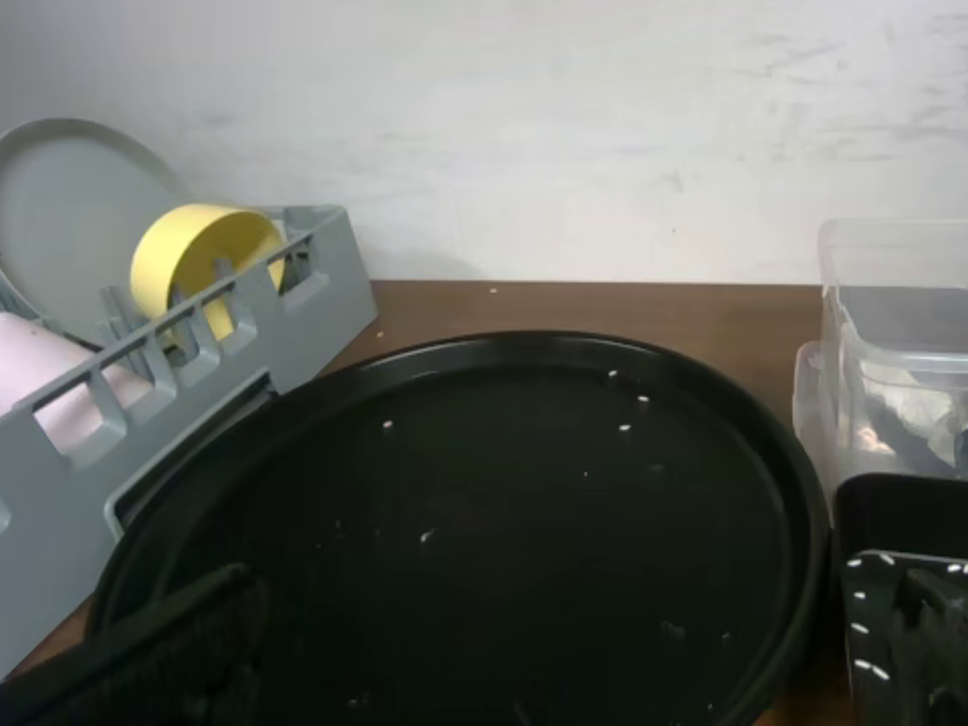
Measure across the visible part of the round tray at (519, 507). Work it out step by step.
Real size ≈ 35.9 cm
Opposite edges: (132, 527), (826, 530)
Apparent size = sqrt((826 - 132)^2 + (530 - 527)^2) = 694 px
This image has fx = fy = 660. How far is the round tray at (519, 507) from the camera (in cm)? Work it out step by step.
Depth = focal length * real size / apparent size = 660 * 35.9 / 694 = 34.1 cm
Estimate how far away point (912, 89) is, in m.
0.50
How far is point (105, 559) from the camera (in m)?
0.34
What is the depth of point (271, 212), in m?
0.59
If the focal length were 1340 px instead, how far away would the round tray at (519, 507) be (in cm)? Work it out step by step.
Depth = focal length * real size / apparent size = 1340 * 35.9 / 694 = 69.3 cm
